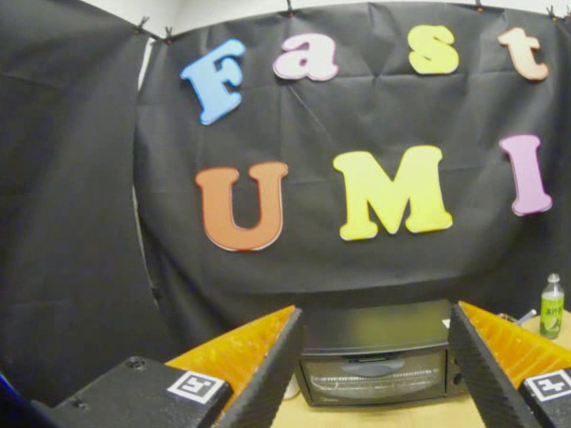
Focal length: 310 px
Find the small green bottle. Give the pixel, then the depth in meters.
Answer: (x=552, y=305), 0.48 m
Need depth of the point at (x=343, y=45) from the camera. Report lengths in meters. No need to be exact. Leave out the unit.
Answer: 0.97
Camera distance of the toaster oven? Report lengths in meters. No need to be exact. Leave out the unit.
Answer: 0.43
